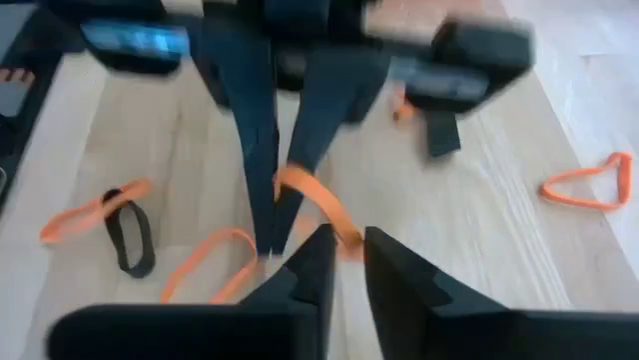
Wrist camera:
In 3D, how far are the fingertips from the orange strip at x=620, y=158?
That's about 25.4 centimetres.

